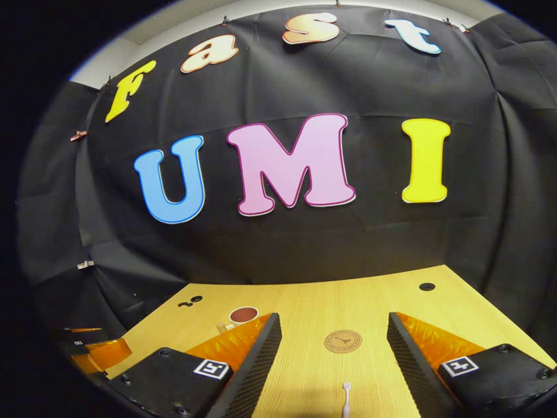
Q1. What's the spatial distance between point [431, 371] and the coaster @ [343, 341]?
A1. Approx. 44.4cm

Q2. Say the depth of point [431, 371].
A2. Approx. 4.7cm

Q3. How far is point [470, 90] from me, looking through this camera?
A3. Approx. 41.0cm

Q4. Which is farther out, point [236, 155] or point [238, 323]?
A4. Point [236, 155]

